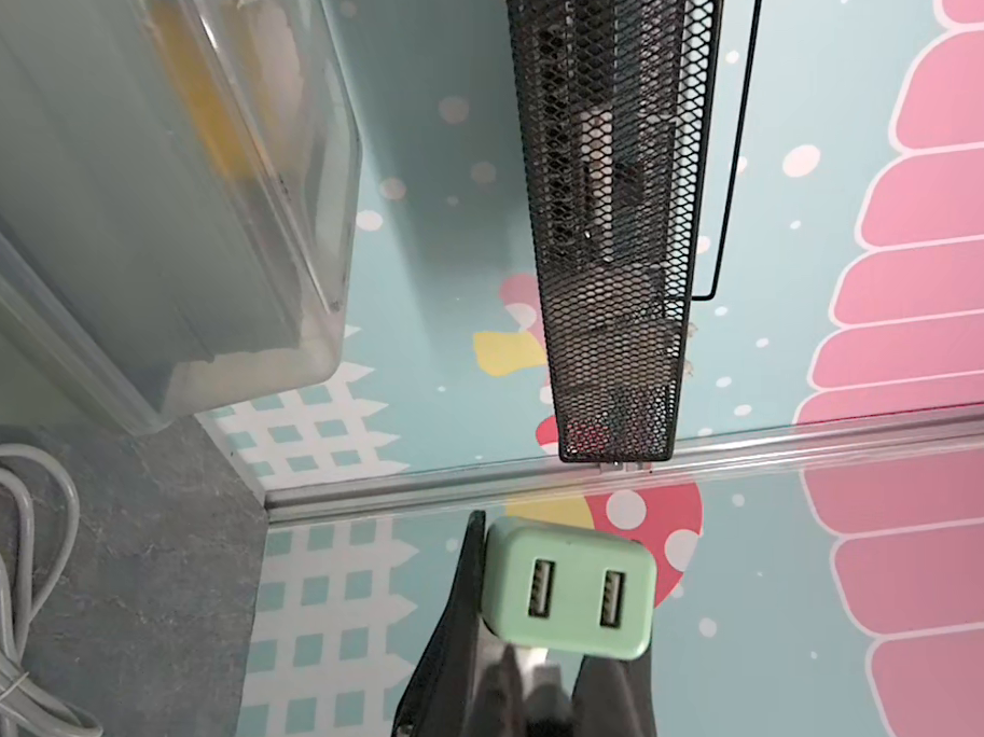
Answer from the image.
wondering how long the green adapter at pixel 570,582 is
Report lengths in centimeters.

4.3cm

If I'm looking through this camera, how far away is the green adapter at pixel 570,582? Report lengths in centimeters.

18.1cm

